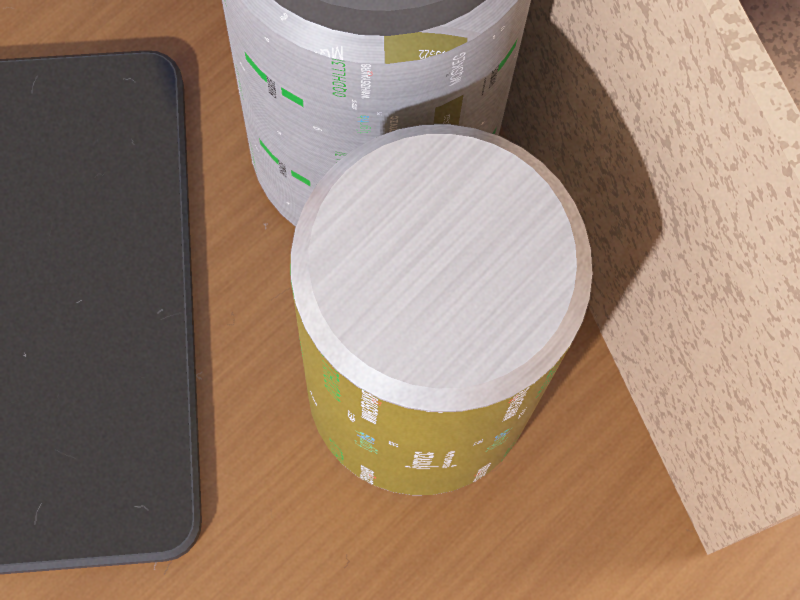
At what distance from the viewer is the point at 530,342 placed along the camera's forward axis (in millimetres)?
298

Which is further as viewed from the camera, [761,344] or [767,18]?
[767,18]

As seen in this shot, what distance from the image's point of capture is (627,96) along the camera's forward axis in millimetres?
328

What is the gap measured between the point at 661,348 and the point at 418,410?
102 millimetres

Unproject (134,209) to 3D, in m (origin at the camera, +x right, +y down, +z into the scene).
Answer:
(-0.080, -0.027, 0.425)

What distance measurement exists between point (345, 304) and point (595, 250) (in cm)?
12.1

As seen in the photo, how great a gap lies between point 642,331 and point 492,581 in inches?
3.33

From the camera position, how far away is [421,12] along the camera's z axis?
0.956ft

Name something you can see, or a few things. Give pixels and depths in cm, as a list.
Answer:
- can [435,302]: 30.0 cm

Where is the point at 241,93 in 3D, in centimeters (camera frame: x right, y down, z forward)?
(-4.2, -5.5, 37.7)

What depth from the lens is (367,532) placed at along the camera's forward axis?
0.41 metres

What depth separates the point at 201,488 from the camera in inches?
16.12

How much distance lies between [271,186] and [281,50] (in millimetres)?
104

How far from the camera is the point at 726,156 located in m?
0.29

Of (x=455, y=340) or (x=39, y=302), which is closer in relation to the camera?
(x=455, y=340)

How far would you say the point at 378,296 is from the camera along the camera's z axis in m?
0.30

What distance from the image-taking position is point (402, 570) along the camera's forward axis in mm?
404

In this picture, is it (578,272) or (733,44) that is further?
(578,272)
